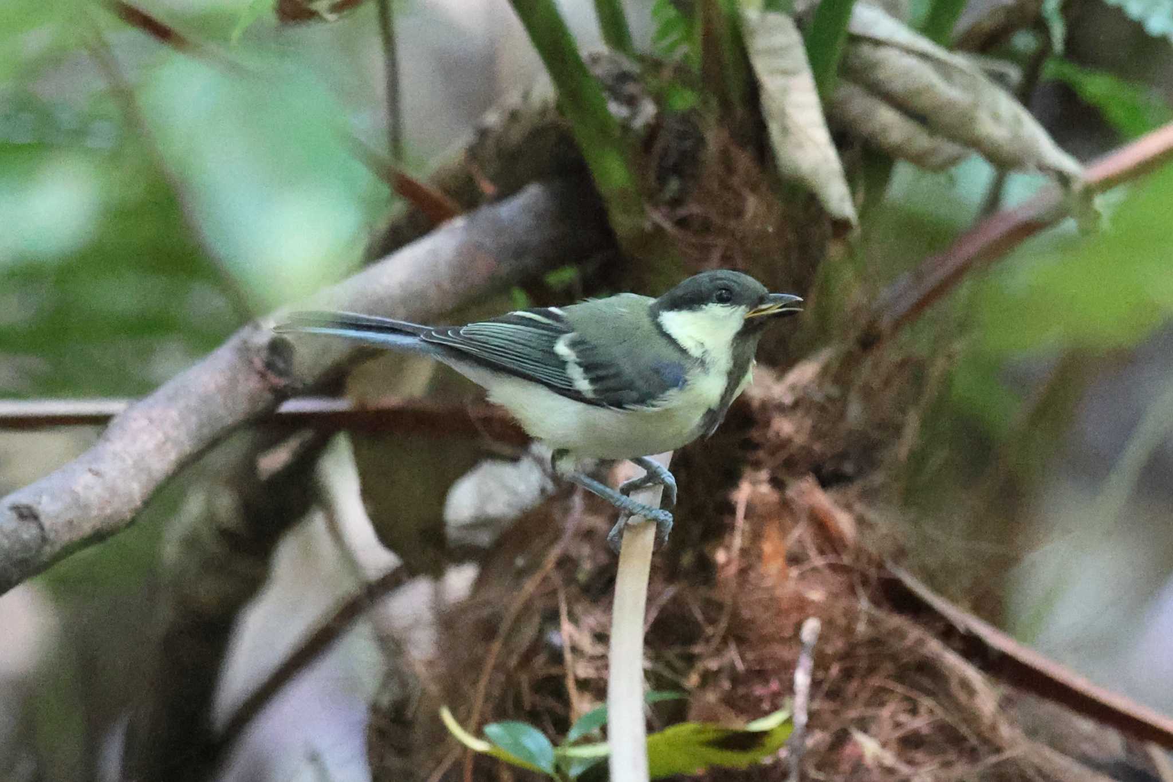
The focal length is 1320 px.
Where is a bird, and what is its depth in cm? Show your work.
Pixel: (602, 373)
Endpoints: (274, 326), (747, 377)
Size in pixels = √((747 - 274)² + (377 - 326)²) = 476 px
Physical size ≈ 12.1 cm
Depth = focal length × physical size / size in pixels = 1320 × 12.1 / 476 = 33.6 cm
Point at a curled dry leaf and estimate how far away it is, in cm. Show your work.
Pixel: (796, 112)
Endpoints: (759, 13), (837, 219)
Size in pixels = √((837 - 759)² + (219 - 13)²) = 220 px
Physical size ≈ 6.3 cm
Depth = focal length × physical size / size in pixels = 1320 × 6.3 / 220 = 37.8 cm
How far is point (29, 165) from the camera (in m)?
0.401
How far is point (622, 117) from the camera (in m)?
0.410
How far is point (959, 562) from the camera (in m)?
0.447
